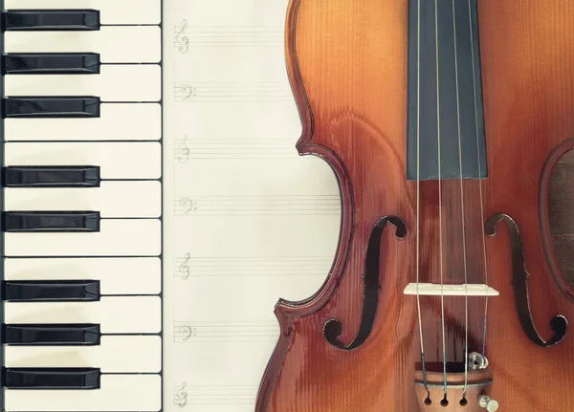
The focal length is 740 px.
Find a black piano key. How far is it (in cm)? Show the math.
Position in the image: (52, 63)
Edge pixels: (4, 64), (99, 63)
Apparent span = √((99 - 4)² + (64 - 63)²) = 95 px
Physical span ≈ 5.5 cm
Depth = focal length × physical span / apparent span = 740 × 5.5 / 95 = 42.8 cm
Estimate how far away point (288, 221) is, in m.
0.438
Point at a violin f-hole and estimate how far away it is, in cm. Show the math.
Position in the image: (368, 287)
Edge pixels: (343, 349), (393, 216)
Apparent span = √((393 - 343)² + (349 - 216)²) = 142 px
Physical span ≈ 6.9 cm
Depth = focal length × physical span / apparent span = 740 × 6.9 / 142 = 36.0 cm
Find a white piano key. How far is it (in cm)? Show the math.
Position in the image: (92, 126)
Edge pixels: (4, 132), (161, 120)
Apparent span = √((161 - 4)² + (132 - 120)²) = 157 px
Physical span ≈ 9.2 cm
Depth = focal length × physical span / apparent span = 740 × 9.2 / 157 = 43.4 cm
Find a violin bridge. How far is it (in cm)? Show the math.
Position in the image: (450, 290)
Edge pixels: (405, 289), (497, 291)
Apparent span = √((497 - 405)² + (291 - 289)²) = 92 px
Physical span ≈ 4.4 cm
Depth = focal length × physical span / apparent span = 740 × 4.4 / 92 = 35.4 cm
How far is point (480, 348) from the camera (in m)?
0.358
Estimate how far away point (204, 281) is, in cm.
44.0
